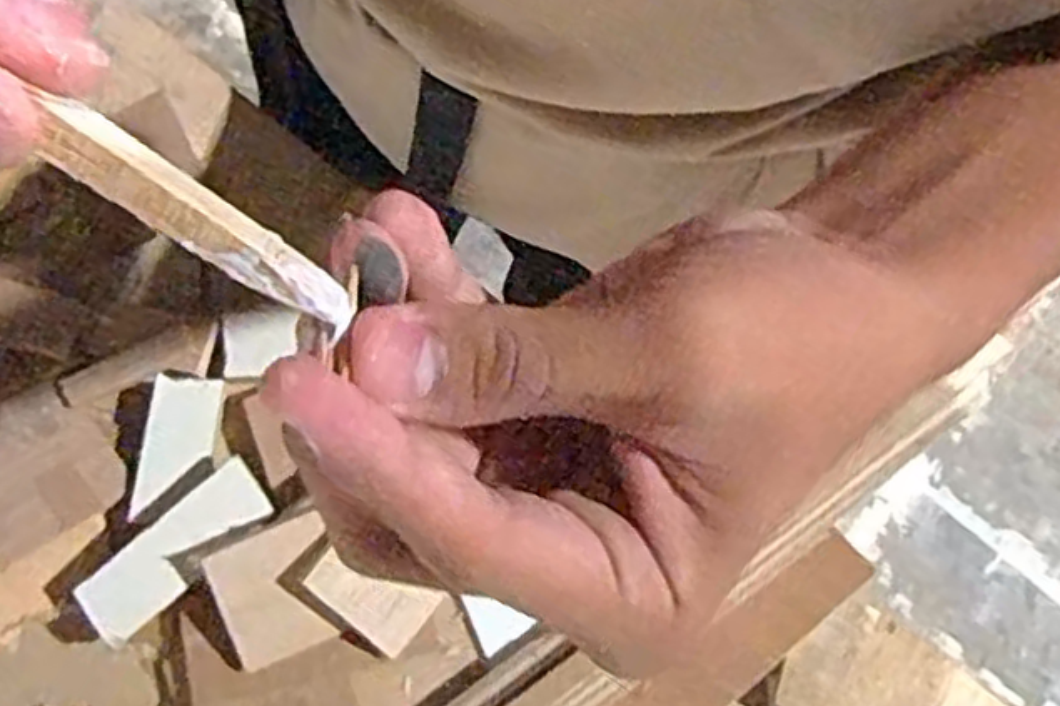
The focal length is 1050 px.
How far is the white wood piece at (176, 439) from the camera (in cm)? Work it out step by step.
Edge pixels: (161, 374), (131, 522)
True size ≈ 8.5 cm
Size in the image = sqrt((161 - 131)^2 + (522 - 374)^2) = 151 px
Distance = focal length * true size / size in the image = 1050 * 8.5 / 151 = 59.1 cm
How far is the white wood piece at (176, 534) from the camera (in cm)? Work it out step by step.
Edge pixels: (91, 627), (258, 483)
True size ≈ 11.8 cm
Size in the image = sqrt((258 - 91)^2 + (627 - 483)^2) = 221 px
Distance = focal length * true size / size in the image = 1050 * 11.8 / 221 = 56.1 cm
